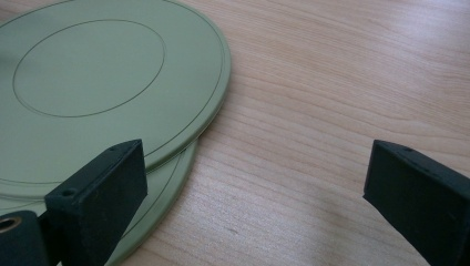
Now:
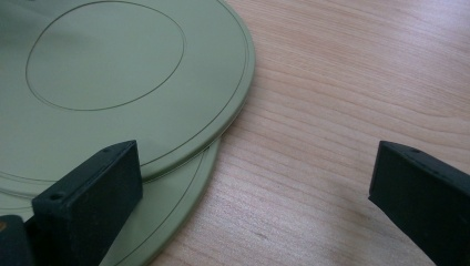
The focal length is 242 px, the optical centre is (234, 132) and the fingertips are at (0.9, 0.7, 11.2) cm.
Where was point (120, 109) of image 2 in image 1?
[102, 114]
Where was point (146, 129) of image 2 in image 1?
[129, 132]
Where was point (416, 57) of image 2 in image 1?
[383, 64]
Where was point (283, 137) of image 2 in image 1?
[257, 140]
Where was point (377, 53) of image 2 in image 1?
[348, 61]
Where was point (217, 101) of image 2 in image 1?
[193, 106]
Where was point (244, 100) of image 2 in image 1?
[221, 103]
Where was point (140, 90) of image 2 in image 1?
[121, 96]
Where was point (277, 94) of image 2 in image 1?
[252, 100]
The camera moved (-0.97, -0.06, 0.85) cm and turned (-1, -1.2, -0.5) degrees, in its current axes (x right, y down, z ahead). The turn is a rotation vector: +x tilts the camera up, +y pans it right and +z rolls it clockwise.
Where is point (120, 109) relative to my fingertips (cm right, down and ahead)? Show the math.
Match in image 1: (102, 114)
Lens distortion: small
Corrected for the turn = (102, 114) rotated by (1, 1.2, 0.5) degrees = (108, 109)
Shift in x = 108 - 120 = -12 px
Pixels from centre = 108 - 234 = -126 px
Depth = (focal length × move right - pixels from centre × move ahead) / shift = (242 × (-0.97) - (-126) × 0.85) / (-12) = (-234.74 - (-107.1)) / (-12) = -127.64 / (-12) = 10.6 cm
Right of the camera = (x - centre x) × depth / focal length = (120 - 234) × 10.6 / 242 = -5.0 cm
Down from the camera = (y - centre y) × depth / focal length = (109 - 132) × 10.6 / 242 = -1.0 cm
From the fingertips = (right, down, depth) - fingertips = (-5.0, -1.0, 10.6) - (0.9, 0.7, 11.2) = (-5.9, -1.7, -0.6) cm
Between the fingers? no
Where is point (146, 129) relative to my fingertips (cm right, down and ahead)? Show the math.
Match in image 1: (129, 132)
Lens distortion: small, but there's too little parallax to triangulate reliably
Depth by eye ≈ 9.8 cm
Right of the camera = (x - centre x) × depth / focal length = (146 - 234) × 9.8 / 242 = -3.6 cm
Down from the camera = (y - centre y) × depth / focal length = (129 - 132) × 9.8 / 242 = -0.1 cm
From the fingertips = (right, down, depth) - fingertips = (-3.6, -0.1, 9.8) - (0.9, 0.7, 11.2) = (-4.5, -0.8, -1.4) cm
Between the fingers? maybe
